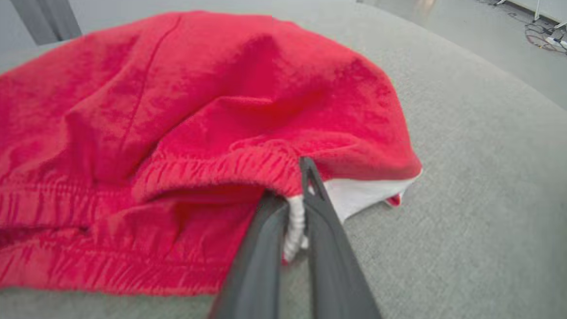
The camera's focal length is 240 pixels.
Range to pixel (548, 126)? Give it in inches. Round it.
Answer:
9
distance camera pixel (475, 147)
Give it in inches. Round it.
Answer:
7
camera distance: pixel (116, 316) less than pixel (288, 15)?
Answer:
yep
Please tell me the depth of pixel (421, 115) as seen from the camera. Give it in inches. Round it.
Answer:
8
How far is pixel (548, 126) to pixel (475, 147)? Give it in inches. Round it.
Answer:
6
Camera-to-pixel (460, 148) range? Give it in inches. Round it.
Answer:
7
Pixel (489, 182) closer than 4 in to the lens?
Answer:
nope
